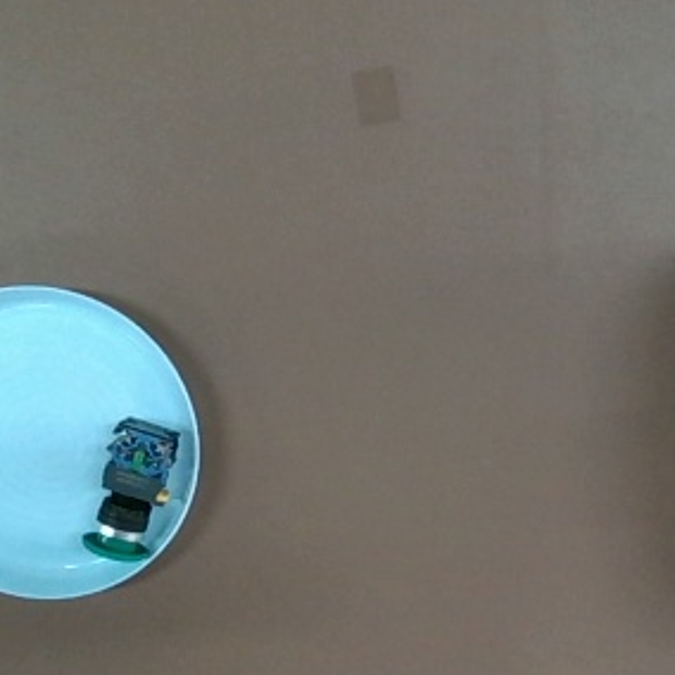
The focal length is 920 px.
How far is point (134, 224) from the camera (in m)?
0.52
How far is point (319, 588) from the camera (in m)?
0.57
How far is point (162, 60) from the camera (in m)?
0.51
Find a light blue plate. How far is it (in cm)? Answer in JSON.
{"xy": [5, 395], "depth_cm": 53.8}
